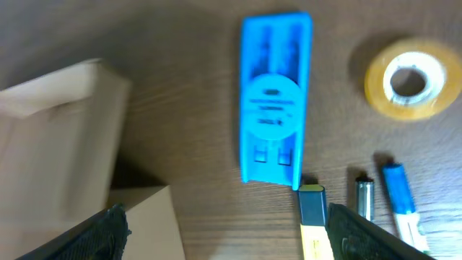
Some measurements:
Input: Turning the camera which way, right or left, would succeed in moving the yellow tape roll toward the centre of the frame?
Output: right
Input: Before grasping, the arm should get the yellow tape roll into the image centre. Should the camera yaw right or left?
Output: right
